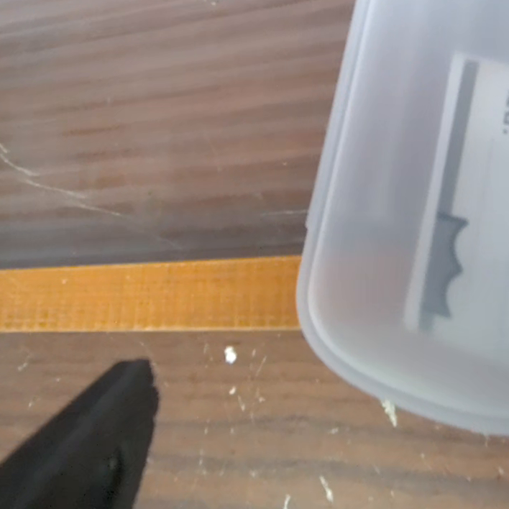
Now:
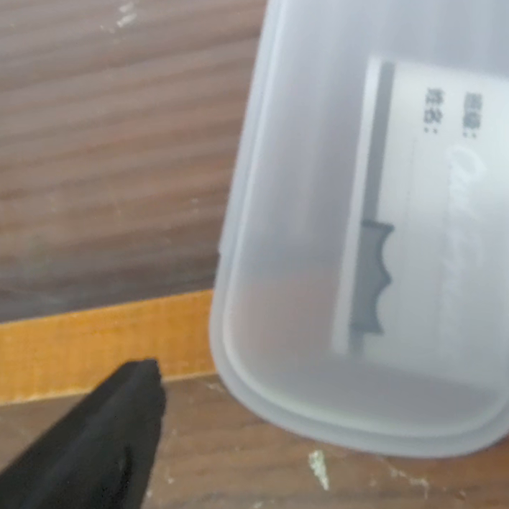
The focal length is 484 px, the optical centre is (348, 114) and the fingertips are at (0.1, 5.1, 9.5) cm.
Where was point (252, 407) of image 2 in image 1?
[328, 364]
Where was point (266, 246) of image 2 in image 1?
[348, 225]
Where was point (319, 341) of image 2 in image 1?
[392, 315]
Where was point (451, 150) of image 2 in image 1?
out of view
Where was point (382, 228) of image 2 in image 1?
[456, 221]
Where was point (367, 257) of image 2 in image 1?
[440, 247]
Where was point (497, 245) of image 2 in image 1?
out of view
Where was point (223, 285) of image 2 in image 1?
[309, 254]
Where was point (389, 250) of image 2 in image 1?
[461, 242]
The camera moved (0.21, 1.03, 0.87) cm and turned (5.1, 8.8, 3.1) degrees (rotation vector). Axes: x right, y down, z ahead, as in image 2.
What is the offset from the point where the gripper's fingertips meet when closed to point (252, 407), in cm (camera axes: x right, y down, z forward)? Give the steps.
Match in image 1: (328, 364)
Lens distortion: small, but non-square pixels can throw off triangulation
Depth by eye ≈ 11.3 cm
Right of the camera ≈ -2.3 cm
Down from the camera ≈ 6.4 cm
From the fingertips = (right, down, depth) − fingertips = (-2.3, 6.4, 11.3) − (0.1, 5.1, 9.5) = (-2.4, 1.3, 1.8) cm
Would the fingertips close on that exact spot? no
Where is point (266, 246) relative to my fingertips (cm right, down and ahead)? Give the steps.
Match in image 1: (348, 225)
Lens distortion: small
With the camera's turn undone = (348, 225) rotated by (-5.1, -8.8, -3.1) degrees = (280, 275)
Disparity in y = 275 − 246 = 29 px
Pixels from centre = 275 − 114 = 161 px
Depth = (focal length × move down − pixels from centre × move ahead) / disparity = (484 × 1.03 − 161 × 0.87) / 29 = (498.52 − 140.07) / 29 = 358.45 / 29 = 12.4 cm
Right of the camera ≈ -2.1 cm
Down from the camera ≈ 3.2 cm
From the fingertips = (right, down, depth) − fingertips = (-2.1, 3.2, 12.4) − (0.1, 5.1, 9.5) = (-2.2, -1.9, 2.9) cm
Would the fingertips close on that exact spot? no
